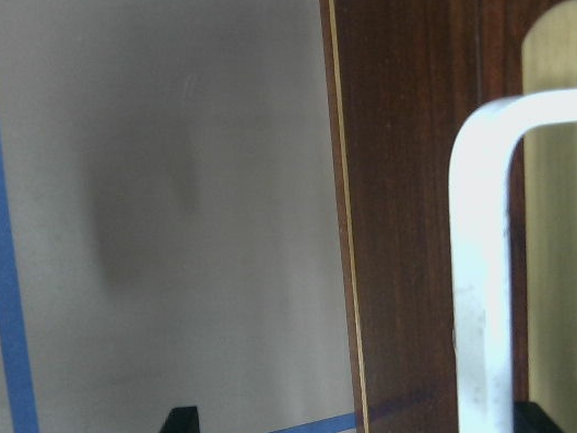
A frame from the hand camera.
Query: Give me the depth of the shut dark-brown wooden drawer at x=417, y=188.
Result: I'd estimate 19.9 cm.
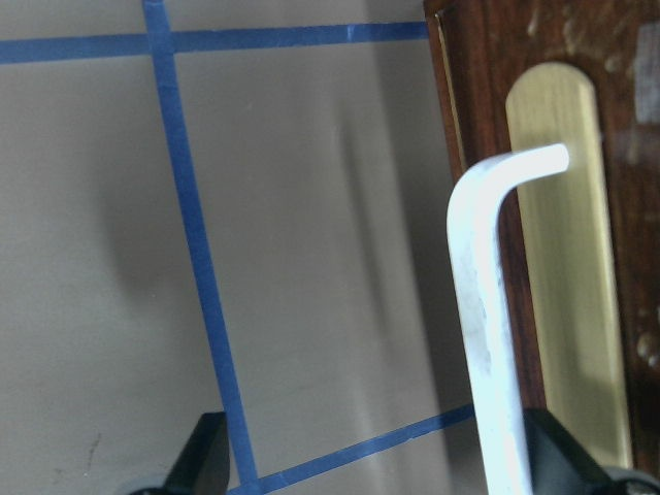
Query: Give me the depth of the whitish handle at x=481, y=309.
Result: I'd estimate 14.1 cm.
